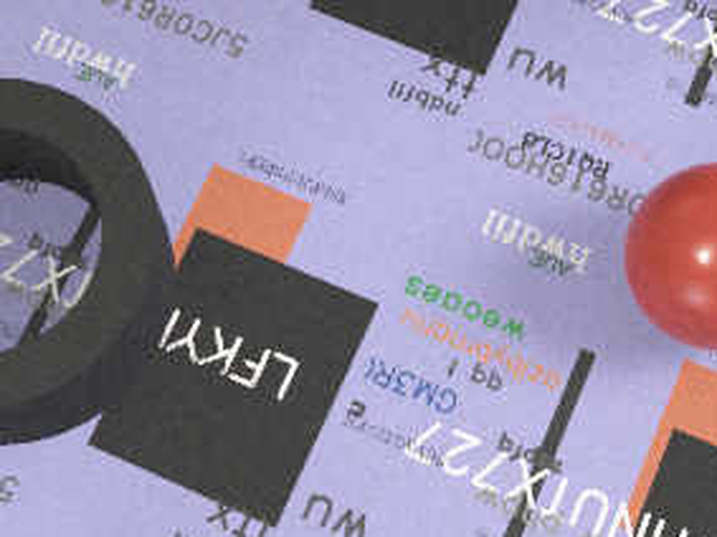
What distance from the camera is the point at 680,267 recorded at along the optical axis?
551 millimetres

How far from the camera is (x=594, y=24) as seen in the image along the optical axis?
63.3cm

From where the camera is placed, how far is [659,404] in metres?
0.589

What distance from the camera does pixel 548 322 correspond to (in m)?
0.599

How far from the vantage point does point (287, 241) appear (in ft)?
2.003

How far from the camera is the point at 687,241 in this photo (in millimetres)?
550
